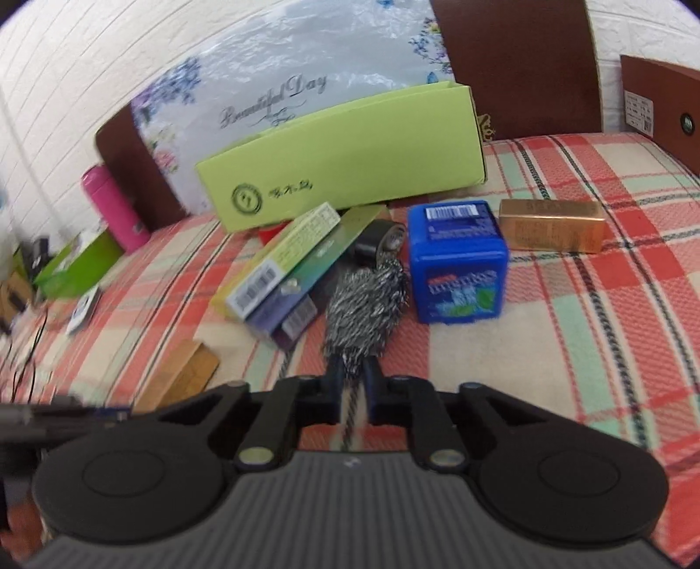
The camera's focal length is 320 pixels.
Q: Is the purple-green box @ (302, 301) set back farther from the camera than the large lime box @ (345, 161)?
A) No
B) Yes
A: A) No
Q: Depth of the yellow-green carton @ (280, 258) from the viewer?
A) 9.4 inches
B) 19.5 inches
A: A) 9.4 inches
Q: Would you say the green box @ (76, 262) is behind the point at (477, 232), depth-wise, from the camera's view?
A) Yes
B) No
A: A) Yes
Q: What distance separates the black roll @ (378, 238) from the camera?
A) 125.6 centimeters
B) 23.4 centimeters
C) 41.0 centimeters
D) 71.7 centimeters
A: B) 23.4 centimeters
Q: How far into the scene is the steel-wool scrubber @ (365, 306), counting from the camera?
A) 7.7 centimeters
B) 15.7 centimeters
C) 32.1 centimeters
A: B) 15.7 centimeters
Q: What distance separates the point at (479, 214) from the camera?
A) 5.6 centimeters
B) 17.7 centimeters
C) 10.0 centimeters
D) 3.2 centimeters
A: B) 17.7 centimeters
